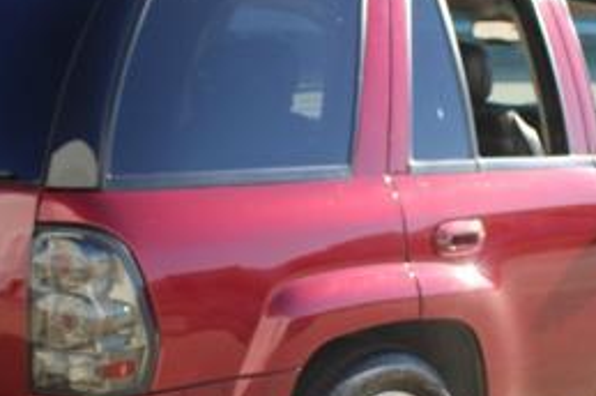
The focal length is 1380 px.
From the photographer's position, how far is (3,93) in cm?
300

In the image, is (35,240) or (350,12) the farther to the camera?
(350,12)

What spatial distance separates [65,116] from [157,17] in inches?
13.5

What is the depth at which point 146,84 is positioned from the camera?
3019 mm

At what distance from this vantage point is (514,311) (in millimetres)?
3746

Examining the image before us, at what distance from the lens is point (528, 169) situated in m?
3.92

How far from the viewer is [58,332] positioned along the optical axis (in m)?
2.84

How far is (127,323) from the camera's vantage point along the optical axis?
2856mm

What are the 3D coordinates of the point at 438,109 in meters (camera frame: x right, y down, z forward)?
(0.37, -0.23, 3.69)

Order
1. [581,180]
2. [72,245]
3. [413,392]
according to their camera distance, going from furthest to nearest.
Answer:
[581,180] → [413,392] → [72,245]

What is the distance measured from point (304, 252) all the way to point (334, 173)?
26 cm

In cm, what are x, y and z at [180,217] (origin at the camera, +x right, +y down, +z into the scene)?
(-25, 4, 297)

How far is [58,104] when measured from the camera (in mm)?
2926

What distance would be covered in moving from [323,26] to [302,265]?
2.19 ft

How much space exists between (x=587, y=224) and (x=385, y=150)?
0.85 m

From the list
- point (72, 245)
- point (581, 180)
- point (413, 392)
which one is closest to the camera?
point (72, 245)

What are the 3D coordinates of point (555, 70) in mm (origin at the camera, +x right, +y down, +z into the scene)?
(768, -379, 4175)

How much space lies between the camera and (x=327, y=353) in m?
3.29

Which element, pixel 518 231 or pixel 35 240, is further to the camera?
pixel 518 231

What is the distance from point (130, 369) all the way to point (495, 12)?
6.07ft

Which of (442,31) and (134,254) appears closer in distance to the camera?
(134,254)

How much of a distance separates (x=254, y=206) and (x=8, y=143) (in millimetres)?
564

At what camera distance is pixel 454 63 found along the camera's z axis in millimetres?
3797
